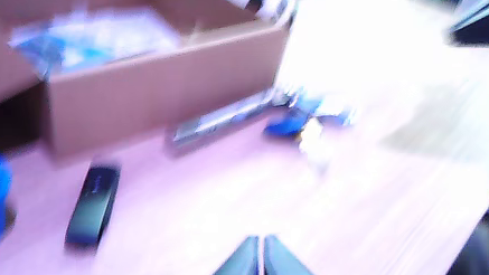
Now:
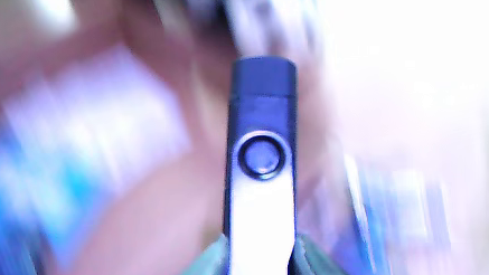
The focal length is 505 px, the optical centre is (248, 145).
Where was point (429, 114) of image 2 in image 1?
[369, 82]
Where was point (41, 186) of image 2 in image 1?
[73, 54]
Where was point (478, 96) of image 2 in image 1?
[410, 81]
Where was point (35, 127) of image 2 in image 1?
[76, 26]
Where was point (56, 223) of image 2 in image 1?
hidden
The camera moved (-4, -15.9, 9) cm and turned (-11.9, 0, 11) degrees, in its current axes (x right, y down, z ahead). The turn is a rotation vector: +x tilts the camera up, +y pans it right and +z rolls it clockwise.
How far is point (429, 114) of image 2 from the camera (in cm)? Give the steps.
Same point in image 1: (369, 82)
Lens distortion: small
With the camera's turn undone = (369, 82) rotated by (11.9, 0, -11) degrees = (350, -52)
Shift in y = -52 - 114 = -166 px
Pixels from centre = -52 - 145 = -197 px
Depth = (focal length × move down - pixels from centre × move ahead) / shift = (505 × (-15.9) - (-197) × 9) / (-166) = (-8029.5 - (-1773)) / (-166) = -6256.5 / (-166) = 37.7 cm
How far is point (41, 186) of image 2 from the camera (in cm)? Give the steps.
Same point in image 1: (73, 54)
Lens distortion: small
With the camera's turn undone = (73, 54) rotated by (11.9, 0, -11) degrees = (38, -21)
Shift in y = -21 - 186 = -207 px
Pixels from centre = -21 - 145 = -166 px
Depth = (focal length × move down - pixels from centre × move ahead) / shift = (505 × (-15.9) - (-166) × 9) / (-207) = (-8029.5 - (-1494)) / (-207) = -6535.5 / (-207) = 31.6 cm
